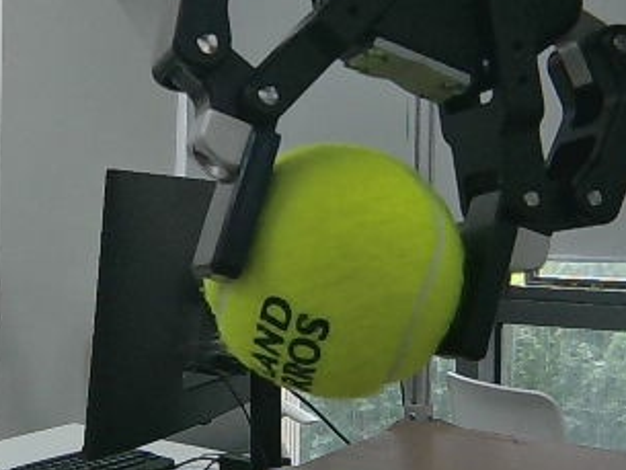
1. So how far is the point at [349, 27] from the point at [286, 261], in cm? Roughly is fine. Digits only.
6
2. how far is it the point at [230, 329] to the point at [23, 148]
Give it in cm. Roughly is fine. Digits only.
218
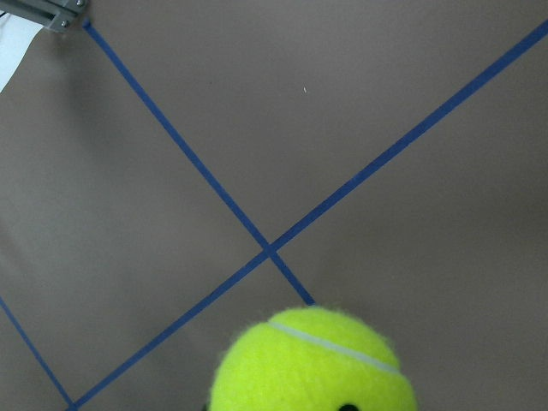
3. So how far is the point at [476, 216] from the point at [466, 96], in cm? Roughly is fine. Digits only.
11
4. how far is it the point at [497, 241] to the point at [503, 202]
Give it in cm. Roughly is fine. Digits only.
4
